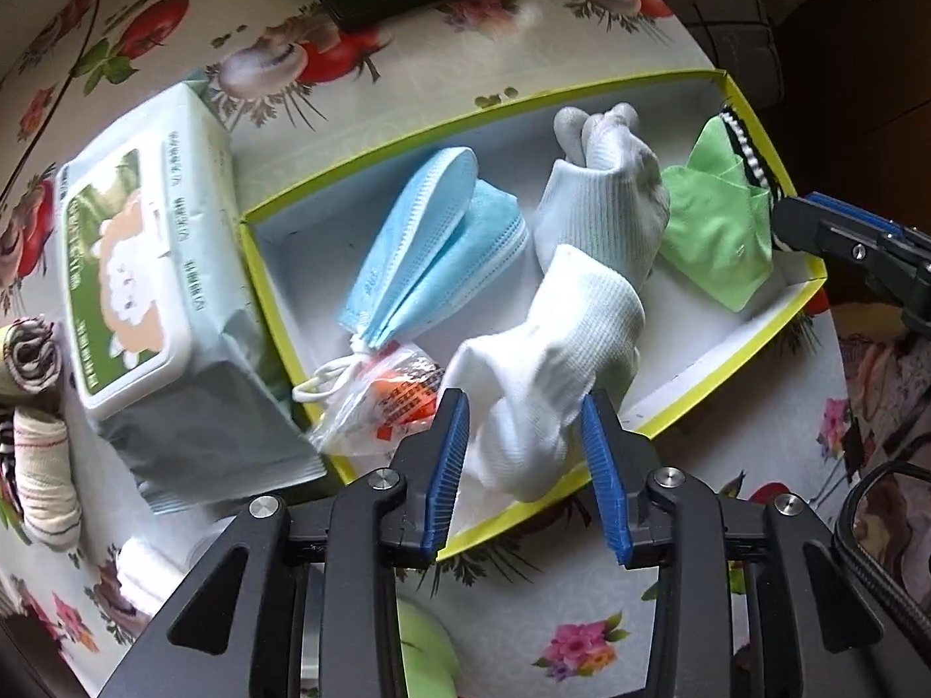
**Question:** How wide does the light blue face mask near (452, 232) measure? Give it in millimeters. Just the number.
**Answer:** 46

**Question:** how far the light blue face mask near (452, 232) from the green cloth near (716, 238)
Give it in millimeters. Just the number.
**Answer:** 134

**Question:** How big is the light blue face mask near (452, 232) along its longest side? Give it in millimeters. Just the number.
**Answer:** 82

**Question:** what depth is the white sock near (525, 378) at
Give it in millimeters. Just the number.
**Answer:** 113

